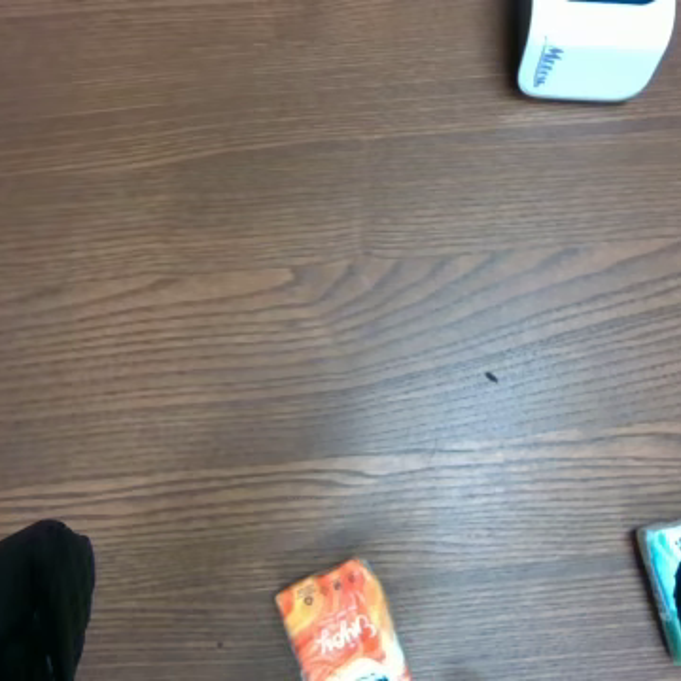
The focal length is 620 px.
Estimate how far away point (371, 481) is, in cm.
36.5
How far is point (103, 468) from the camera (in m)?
0.363
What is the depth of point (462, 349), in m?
0.386
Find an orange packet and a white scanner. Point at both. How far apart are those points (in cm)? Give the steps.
Orange packet: pixel (333, 604), depth: about 32.3 cm
White scanner: pixel (594, 40), depth: about 38.1 cm
Difference across the image: about 36.3 cm
Depth difference = 38.1 - 32.3 = 5.8 cm
Distance = sqrt(difference across the image^2 + depth difference^2) = sqrt(36.3^2 + 5.8^2) = 36.8 cm
